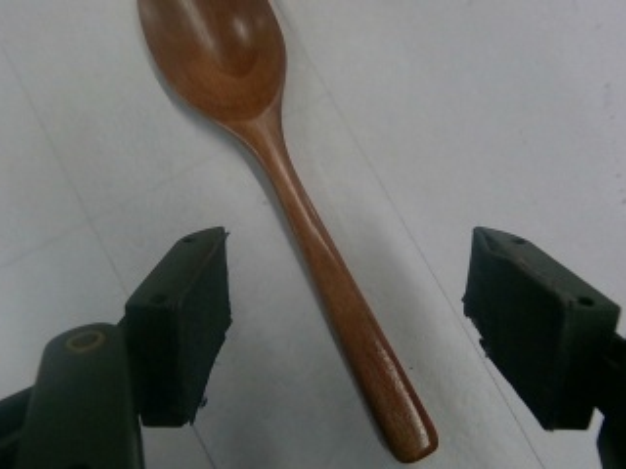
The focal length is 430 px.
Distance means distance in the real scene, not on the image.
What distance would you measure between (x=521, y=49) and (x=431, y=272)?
84mm

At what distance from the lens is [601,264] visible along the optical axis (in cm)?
14.3

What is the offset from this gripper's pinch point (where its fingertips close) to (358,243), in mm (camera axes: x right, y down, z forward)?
(7, -3, 30)

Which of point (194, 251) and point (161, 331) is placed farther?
point (194, 251)

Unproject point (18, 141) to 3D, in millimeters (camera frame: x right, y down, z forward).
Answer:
(-101, -32, 145)

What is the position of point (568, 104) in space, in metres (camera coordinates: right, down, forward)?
(0.088, -0.045, 0.147)

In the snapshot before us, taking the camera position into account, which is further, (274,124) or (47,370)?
(274,124)

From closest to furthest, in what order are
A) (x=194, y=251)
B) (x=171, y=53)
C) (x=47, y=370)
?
(x=47, y=370) → (x=194, y=251) → (x=171, y=53)

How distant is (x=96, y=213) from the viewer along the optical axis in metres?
0.143

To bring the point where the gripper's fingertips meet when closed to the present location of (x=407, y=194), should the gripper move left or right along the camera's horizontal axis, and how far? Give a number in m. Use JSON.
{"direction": "right", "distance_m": 0.024}

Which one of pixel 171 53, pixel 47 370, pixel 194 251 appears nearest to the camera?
pixel 47 370

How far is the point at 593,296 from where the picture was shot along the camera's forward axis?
0.068 meters

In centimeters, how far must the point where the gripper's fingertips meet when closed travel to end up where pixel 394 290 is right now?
3.7

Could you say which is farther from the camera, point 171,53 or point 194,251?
point 171,53

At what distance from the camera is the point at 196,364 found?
7.7 centimetres

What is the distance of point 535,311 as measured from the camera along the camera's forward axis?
74 mm

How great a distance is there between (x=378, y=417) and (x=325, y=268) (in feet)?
0.165

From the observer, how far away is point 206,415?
13.9 centimetres

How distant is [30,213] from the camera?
0.143 meters

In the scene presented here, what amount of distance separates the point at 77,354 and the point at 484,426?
0.127 meters

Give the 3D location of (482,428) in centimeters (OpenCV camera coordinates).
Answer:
(5.6, 6.4, 13.9)

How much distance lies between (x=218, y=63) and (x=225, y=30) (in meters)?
0.010

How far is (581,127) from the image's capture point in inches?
5.75

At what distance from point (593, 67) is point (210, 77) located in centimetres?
13.1

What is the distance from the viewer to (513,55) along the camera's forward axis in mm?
147

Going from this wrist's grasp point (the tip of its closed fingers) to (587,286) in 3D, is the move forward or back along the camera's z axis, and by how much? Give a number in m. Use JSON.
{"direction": "back", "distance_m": 0.041}
